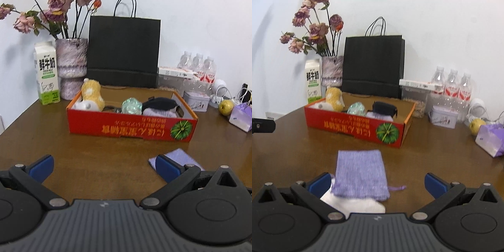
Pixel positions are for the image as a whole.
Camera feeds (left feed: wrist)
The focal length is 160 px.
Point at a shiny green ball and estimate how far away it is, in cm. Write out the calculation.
Pixel: (131, 106)
Opposite edges: (121, 105), (142, 106)
Apparent size = √((142 − 121)² + (106 − 105)²) = 21 px
Physical size ≈ 5.6 cm
Distance from the camera = focal length × physical size ÷ apparent size = 160 × 5.6 ÷ 21 = 42.7 cm
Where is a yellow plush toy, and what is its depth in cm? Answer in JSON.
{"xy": [92, 93], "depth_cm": 45.2}
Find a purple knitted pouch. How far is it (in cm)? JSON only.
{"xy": [180, 158], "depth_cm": 31.8}
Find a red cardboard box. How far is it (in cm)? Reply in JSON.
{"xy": [131, 124], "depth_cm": 37.4}
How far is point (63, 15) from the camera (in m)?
0.418
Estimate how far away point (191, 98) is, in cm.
54.9
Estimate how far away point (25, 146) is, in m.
0.352
